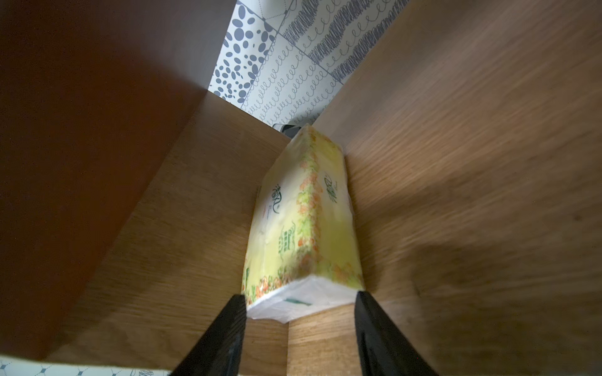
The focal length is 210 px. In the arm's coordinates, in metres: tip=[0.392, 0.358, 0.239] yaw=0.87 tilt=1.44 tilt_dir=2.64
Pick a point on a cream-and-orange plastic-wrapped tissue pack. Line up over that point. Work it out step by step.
Cream-and-orange plastic-wrapped tissue pack: at (302, 273)
Where the gripper would land: (376, 327)
Gap right in the image ≈ 0.000 m
Gap up in the image ≈ 0.013 m
Image right, in the arm's axes = (cos(yaw), sin(yaw)) = (cos(0.87), sin(0.87)) = (0.645, 0.764)
Image up, in the arm's axes = (-sin(yaw), cos(yaw)) = (-0.764, 0.645)
Move = gap right × image right + gap up × image up = 0.000 × (0.645, 0.764) + 0.013 × (-0.764, 0.645) = (-0.010, 0.008) m
Goal = tip + move = (0.392, 0.358) + (-0.010, 0.008) = (0.382, 0.366) m
Distance to move = √((-0.010)² + 0.008²) = 0.013 m
Lined up before moving (within 0.02 m)? 0.013 < 0.02, so yes
